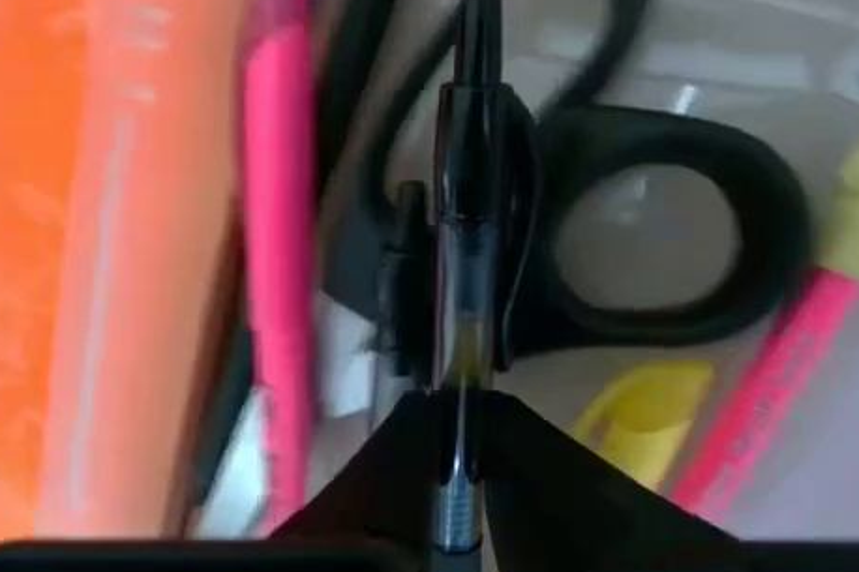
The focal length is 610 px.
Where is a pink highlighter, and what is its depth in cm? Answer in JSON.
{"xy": [278, 64], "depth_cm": 10.3}
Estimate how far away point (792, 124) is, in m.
0.08
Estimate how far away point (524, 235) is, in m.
0.10
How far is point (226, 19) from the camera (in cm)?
12.3
